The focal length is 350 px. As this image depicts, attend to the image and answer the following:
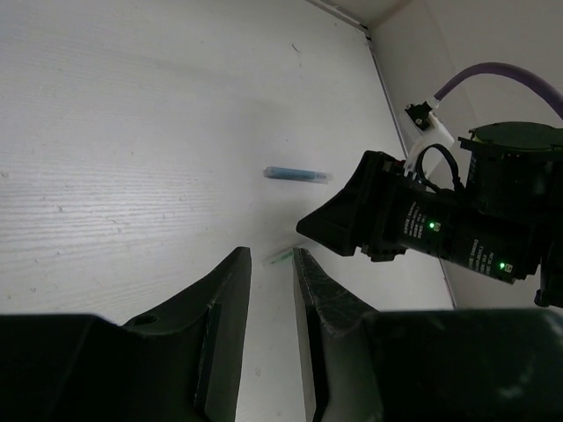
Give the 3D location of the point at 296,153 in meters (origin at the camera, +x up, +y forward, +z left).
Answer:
(0.085, 0.467, -0.017)

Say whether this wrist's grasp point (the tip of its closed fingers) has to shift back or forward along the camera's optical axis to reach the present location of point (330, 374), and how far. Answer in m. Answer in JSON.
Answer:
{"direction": "back", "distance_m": 0.093}

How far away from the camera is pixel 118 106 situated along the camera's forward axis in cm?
31.3

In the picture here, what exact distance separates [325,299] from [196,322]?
0.033 m

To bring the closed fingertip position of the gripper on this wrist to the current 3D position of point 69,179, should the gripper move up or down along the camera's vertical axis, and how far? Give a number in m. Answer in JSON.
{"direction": "up", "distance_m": 0.045}

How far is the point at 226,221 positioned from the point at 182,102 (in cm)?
13.6

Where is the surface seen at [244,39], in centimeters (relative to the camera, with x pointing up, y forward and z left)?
(23.9, 46.2, 5.3)

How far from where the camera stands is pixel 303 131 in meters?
0.490

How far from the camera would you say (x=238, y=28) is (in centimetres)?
46.0

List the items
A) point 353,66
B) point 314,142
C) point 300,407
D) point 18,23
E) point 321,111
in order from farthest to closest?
point 353,66, point 321,111, point 314,142, point 300,407, point 18,23

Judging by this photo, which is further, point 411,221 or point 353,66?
point 353,66

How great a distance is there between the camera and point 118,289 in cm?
27.1

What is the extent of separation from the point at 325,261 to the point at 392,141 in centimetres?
35.3

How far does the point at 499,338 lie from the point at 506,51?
0.768 m

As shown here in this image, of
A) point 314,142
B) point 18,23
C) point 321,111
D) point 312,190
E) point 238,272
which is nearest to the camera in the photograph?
point 238,272

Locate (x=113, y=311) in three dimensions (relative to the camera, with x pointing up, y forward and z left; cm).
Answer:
(-7.4, 26.3, 13.2)

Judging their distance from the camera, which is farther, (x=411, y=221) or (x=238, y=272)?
(x=411, y=221)

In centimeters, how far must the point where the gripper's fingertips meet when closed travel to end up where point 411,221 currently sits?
18.8

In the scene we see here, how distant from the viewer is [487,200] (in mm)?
243

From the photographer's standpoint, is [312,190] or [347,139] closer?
[312,190]

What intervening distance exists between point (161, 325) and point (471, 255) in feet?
0.853

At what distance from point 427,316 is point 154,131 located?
0.340 m

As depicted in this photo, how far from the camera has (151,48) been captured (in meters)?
0.356

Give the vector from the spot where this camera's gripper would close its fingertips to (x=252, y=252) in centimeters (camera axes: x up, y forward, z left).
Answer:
(-2.3, 21.9, 2.8)

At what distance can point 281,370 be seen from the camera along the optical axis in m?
0.351

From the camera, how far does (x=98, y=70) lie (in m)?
0.311

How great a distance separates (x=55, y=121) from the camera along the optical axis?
0.274 metres
